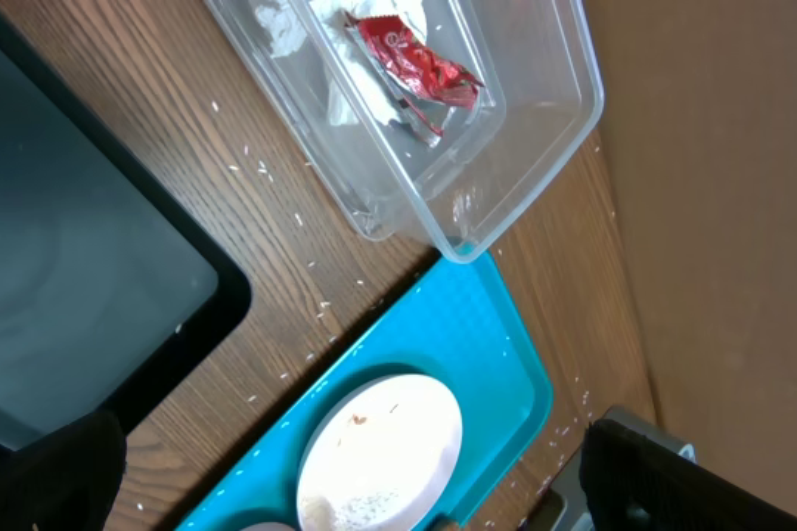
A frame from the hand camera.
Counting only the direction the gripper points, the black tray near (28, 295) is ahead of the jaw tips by 170 millimeters.
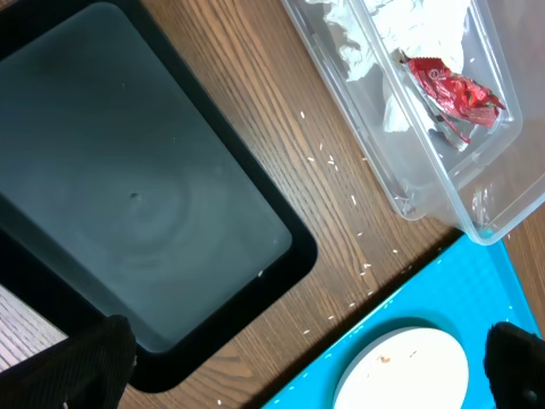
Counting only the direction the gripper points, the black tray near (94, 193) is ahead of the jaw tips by 187 millimeters.
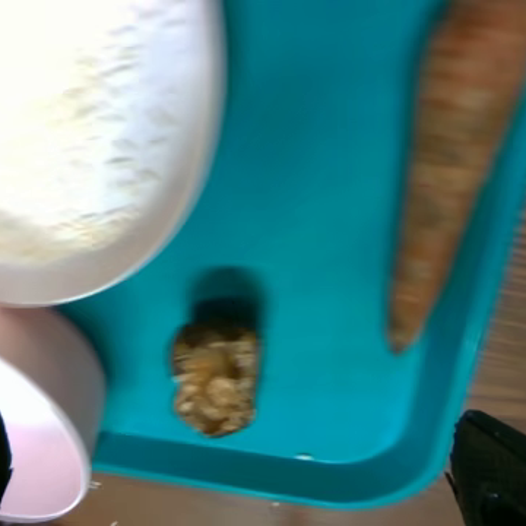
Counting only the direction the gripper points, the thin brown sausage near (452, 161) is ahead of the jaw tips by 57 millimeters.
